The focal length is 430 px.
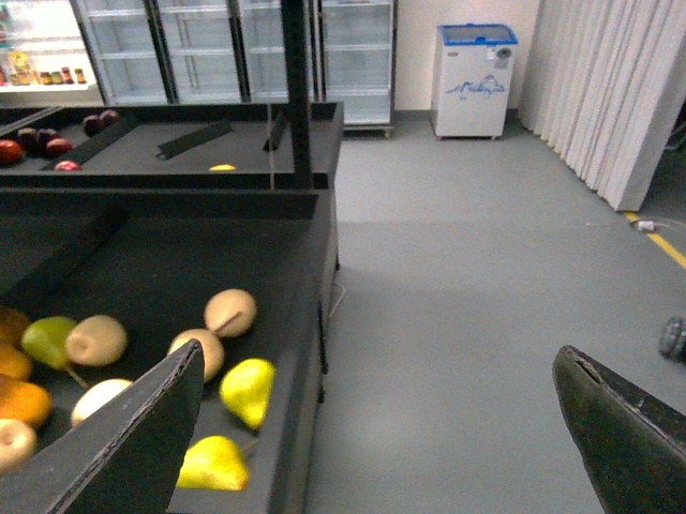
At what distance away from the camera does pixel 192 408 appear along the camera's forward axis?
9.2cm

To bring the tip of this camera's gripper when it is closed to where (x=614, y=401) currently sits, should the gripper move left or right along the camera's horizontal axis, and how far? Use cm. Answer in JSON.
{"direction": "right", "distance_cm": 4.3}

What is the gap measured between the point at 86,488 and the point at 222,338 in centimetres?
65.2

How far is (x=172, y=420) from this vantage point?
8.3 cm

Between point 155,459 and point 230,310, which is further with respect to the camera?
point 230,310

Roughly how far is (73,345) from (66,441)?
664 mm

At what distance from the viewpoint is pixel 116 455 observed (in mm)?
67

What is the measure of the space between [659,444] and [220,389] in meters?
0.603

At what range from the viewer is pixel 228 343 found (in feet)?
2.236

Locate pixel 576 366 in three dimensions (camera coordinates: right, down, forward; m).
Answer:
(0.050, 0.023, 0.091)

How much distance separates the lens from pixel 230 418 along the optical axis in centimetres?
56.8

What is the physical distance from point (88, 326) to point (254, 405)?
0.300m

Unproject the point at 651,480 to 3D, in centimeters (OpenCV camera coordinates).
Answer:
(5.2, 3.7, 7.2)

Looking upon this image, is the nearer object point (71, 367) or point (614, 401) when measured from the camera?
point (614, 401)

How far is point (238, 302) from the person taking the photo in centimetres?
68.5

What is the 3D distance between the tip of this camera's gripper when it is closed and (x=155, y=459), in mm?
50

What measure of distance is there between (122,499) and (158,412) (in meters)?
0.014

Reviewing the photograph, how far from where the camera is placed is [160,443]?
0.079m

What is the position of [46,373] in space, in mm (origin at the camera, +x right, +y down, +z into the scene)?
(-454, 170, 647)

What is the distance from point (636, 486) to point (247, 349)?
62.8cm

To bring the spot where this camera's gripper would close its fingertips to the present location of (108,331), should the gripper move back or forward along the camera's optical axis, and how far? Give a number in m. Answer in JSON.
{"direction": "forward", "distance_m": 0.542}

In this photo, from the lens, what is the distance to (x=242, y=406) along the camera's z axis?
54.2 centimetres

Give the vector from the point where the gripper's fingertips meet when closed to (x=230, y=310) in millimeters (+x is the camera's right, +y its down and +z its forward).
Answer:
(-185, 53, 573)

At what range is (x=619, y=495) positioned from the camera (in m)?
0.079
